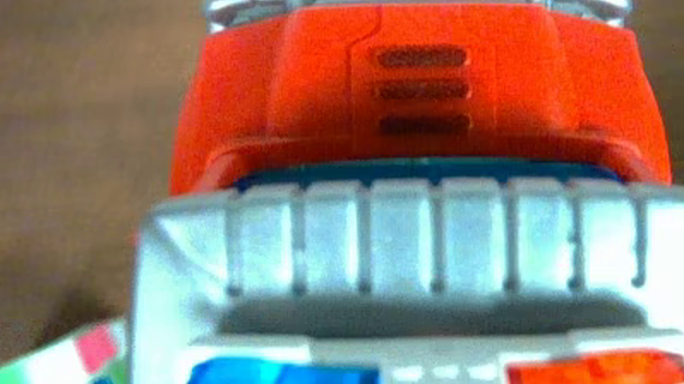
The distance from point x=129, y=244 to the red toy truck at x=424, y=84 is 25 centimeters.
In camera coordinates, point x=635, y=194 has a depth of 6 centimeters.
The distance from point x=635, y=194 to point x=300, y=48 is 5 centimeters.
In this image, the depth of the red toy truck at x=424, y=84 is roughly 7 centimeters.
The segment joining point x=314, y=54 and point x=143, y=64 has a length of 25 centimeters.
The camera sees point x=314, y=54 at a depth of 8 centimeters.
